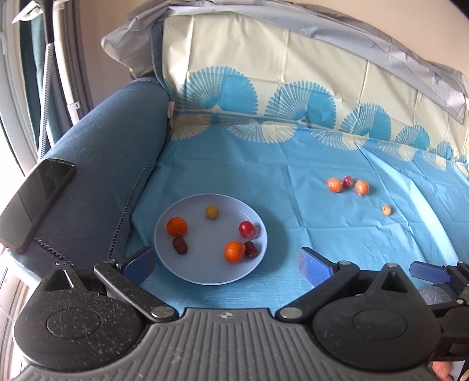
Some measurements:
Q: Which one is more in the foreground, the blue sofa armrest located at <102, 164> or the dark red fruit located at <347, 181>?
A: The blue sofa armrest
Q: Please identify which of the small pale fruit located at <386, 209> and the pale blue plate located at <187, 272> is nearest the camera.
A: The pale blue plate
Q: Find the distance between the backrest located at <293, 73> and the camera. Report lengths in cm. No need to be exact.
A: 62 cm
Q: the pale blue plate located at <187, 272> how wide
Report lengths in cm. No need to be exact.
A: 20 cm
